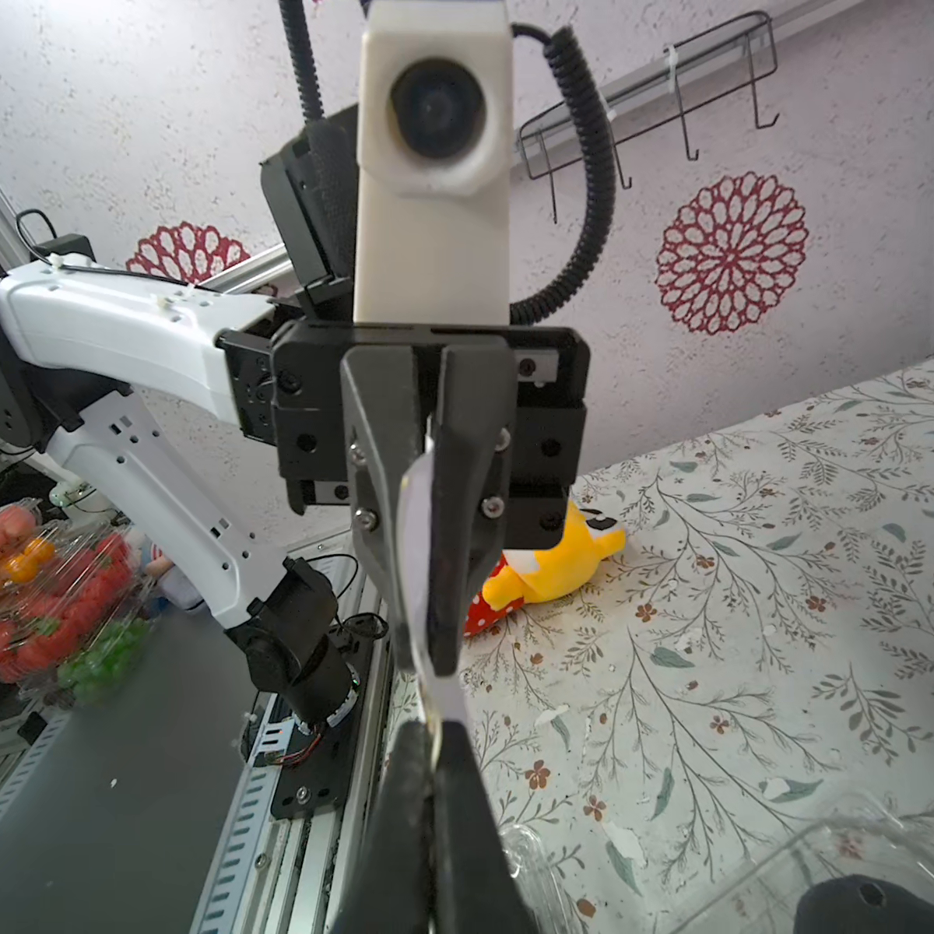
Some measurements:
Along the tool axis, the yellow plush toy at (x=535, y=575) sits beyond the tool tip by 330 mm.
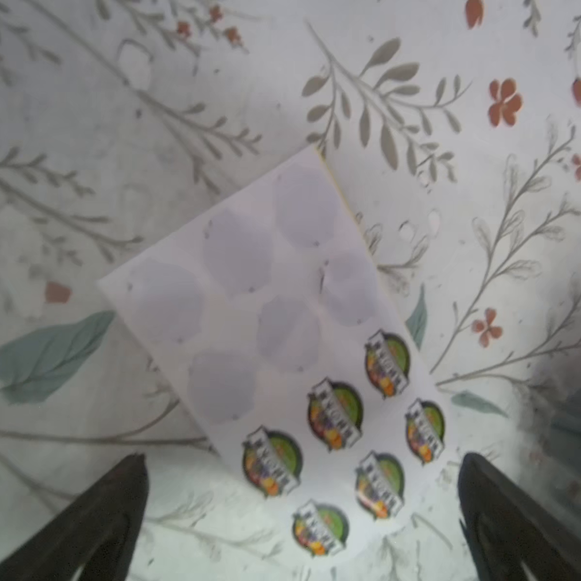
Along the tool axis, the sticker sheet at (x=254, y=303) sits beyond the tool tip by 24 mm.
